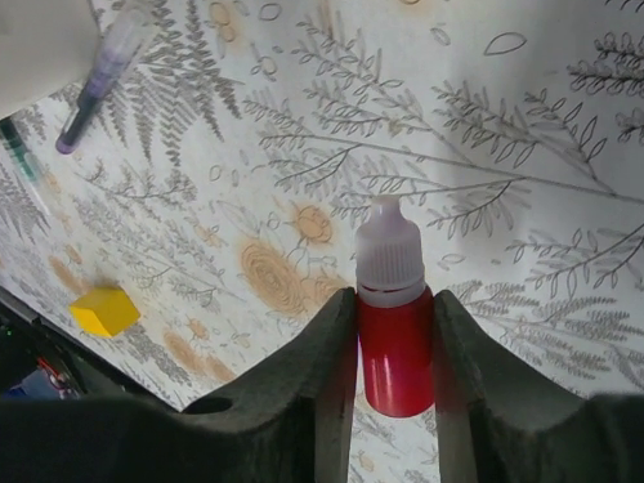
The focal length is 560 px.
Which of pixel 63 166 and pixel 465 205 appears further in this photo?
pixel 63 166

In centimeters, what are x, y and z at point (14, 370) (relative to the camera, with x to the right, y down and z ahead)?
(-35.0, 14.8, 69.5)

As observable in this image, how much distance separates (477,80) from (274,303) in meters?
0.17

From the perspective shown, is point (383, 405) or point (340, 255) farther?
point (340, 255)

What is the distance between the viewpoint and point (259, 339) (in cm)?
31.9

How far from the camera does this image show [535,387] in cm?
7.8

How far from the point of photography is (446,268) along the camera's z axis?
7.44 inches

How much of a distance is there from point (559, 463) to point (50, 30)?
0.817 feet

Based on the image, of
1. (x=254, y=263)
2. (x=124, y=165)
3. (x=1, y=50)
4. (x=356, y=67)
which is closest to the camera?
(x=356, y=67)

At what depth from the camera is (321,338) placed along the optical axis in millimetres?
106

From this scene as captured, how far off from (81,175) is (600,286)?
301 millimetres

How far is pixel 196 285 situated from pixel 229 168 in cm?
11.1

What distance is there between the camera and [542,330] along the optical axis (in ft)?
0.57

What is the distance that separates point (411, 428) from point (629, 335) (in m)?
0.14

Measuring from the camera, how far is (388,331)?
13.6 cm

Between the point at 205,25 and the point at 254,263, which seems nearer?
the point at 205,25

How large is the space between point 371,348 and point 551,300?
6.5cm

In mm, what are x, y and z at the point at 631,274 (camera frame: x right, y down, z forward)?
(85, 9, 142)

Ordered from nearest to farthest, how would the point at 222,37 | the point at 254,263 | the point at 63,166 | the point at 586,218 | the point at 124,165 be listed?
the point at 586,218, the point at 222,37, the point at 254,263, the point at 124,165, the point at 63,166

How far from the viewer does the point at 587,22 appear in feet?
0.38

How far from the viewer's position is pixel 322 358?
9.6 cm

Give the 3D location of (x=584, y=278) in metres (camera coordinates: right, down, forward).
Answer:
(0.076, 0.011, 0.153)

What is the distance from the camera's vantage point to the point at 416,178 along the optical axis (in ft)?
0.57
